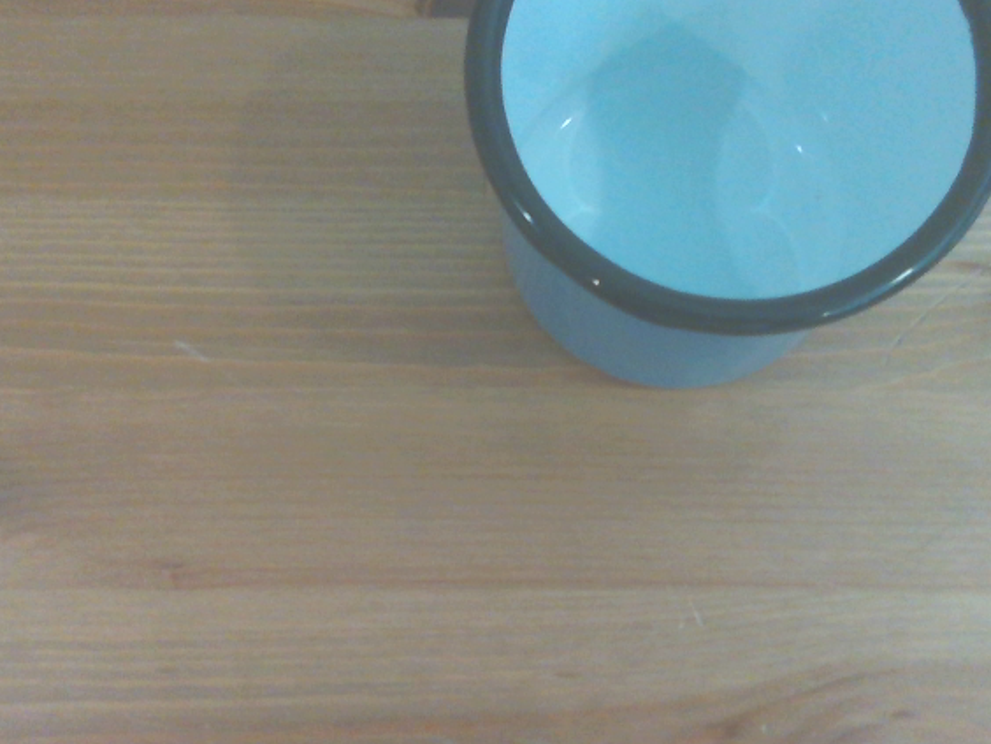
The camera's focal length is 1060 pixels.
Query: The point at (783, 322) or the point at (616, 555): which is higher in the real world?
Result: point at (783, 322)
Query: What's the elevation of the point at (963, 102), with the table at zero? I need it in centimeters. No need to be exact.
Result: 7
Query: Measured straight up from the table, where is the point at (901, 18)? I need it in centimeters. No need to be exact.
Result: 5
